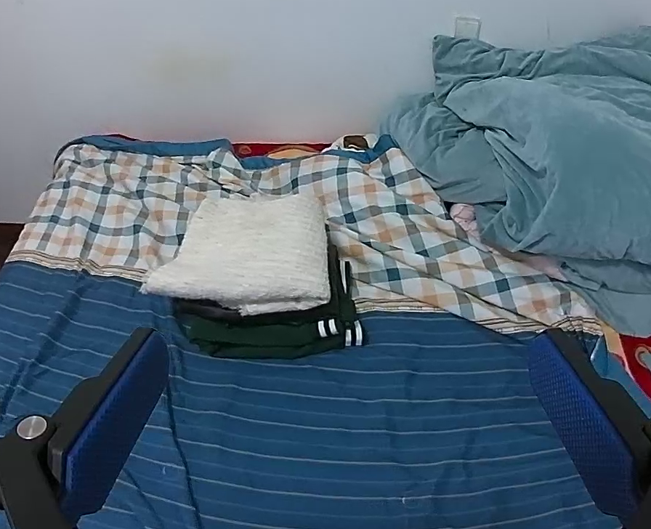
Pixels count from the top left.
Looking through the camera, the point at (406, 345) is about 1066 millimeters away.
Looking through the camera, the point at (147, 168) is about 1509 millimeters away.
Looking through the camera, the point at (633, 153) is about 924 millimeters away.
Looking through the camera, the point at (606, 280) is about 1113 millimeters away.
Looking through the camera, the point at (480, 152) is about 1234 millimeters away.
